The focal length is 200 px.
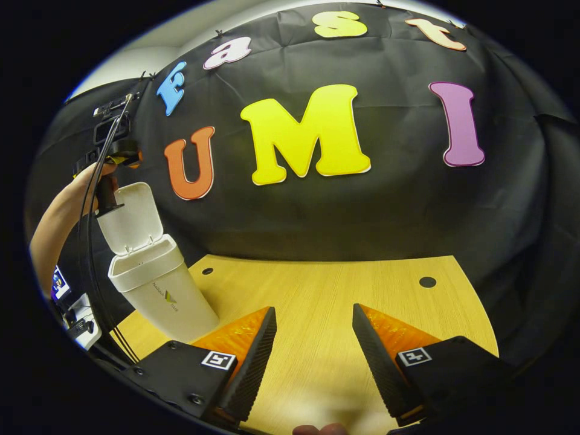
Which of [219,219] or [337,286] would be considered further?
[219,219]

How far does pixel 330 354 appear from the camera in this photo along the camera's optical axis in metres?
0.302

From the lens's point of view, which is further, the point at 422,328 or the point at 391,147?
the point at 391,147

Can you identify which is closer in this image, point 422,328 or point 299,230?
point 422,328

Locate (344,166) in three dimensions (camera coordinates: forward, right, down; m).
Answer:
(0.472, 0.138, -0.152)

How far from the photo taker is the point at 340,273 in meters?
0.587

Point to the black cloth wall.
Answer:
(409, 205)

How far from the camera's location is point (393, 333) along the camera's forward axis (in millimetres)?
84

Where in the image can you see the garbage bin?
(157, 284)

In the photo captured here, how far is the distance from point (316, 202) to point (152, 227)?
1.688 ft

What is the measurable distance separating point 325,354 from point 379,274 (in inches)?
13.27

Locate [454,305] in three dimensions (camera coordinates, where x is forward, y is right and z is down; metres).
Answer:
(0.303, 0.408, 0.254)

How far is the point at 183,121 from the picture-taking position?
583mm

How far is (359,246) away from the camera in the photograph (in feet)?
1.932

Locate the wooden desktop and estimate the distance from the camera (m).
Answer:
(324, 301), 0.476 m

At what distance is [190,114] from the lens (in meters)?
0.571

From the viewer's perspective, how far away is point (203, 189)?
0.664 metres

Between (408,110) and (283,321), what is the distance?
2.271ft

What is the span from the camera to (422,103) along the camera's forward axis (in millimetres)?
318

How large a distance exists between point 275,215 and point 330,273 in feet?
0.912
